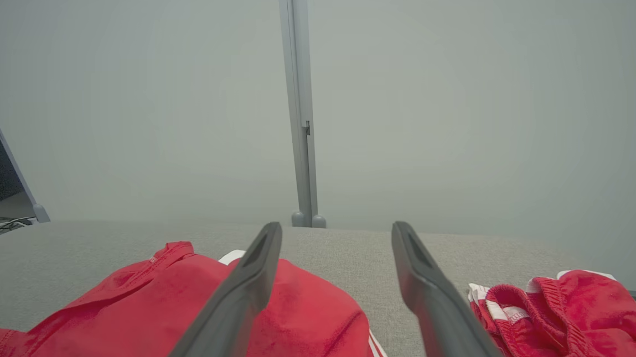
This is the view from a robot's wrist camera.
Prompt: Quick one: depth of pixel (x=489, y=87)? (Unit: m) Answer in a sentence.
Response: The depth is 0.591 metres.

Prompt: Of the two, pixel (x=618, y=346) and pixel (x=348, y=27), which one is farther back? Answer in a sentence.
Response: Pixel (x=348, y=27) is the farther one.

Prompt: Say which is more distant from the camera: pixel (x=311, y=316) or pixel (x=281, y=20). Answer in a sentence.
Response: It would be pixel (x=281, y=20).

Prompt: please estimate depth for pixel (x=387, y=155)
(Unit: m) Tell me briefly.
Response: Approximately 0.686 metres.

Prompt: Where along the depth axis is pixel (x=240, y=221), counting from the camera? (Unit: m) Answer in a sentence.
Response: Pixel (x=240, y=221) sits about 0.860 metres away.

